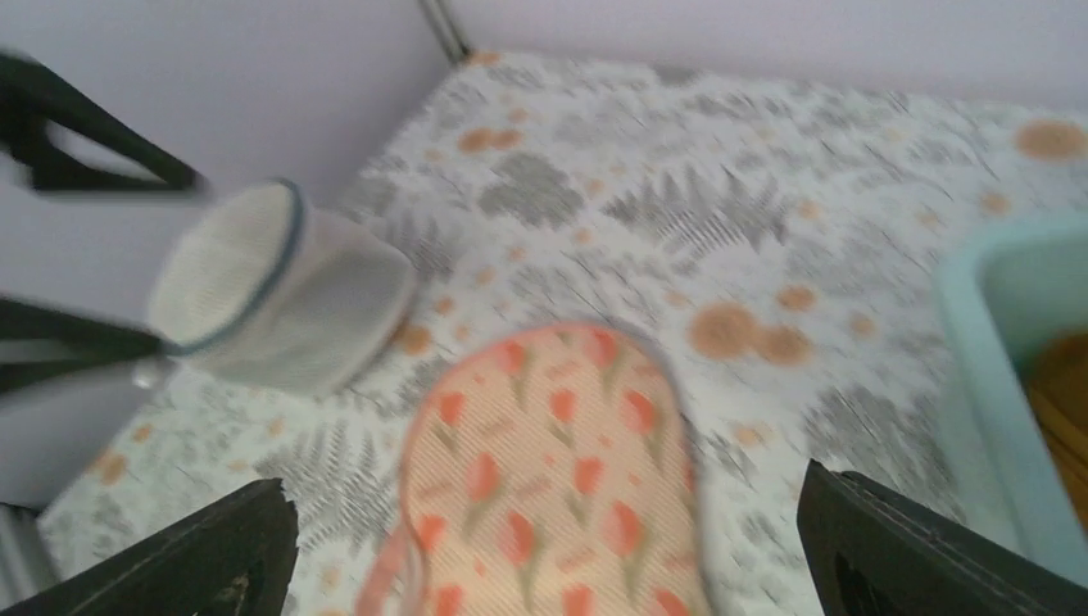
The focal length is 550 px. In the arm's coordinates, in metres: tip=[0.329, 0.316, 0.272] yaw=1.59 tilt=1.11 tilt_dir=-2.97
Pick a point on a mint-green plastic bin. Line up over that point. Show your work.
Mint-green plastic bin: pixel (1014, 276)
Going straight down, the gripper lands: below the picture
Gap right in the picture ≈ 0.151 m
Gap up in the picture ≈ 0.114 m
Picture right, in the arm's axes = (cos(yaw), sin(yaw)) = (cos(1.59), sin(1.59)) = (-0.019, 1.000)
Picture up, in the arm's axes = (-sin(yaw), cos(yaw)) = (-1.000, -0.019)
Move = gap right · picture right + gap up · picture up = 0.151 · (-0.019, 1.000) + 0.114 · (-1.000, -0.019) = (-0.117, 0.149) m
New position = tip + move = (0.329, 0.316) + (-0.117, 0.149) = (0.212, 0.465) m
Distance to move = √((-0.117)² + 0.149²) = 0.189 m
Already lined up (within 0.02 m)? 0.189 ≥ 0.02, so no
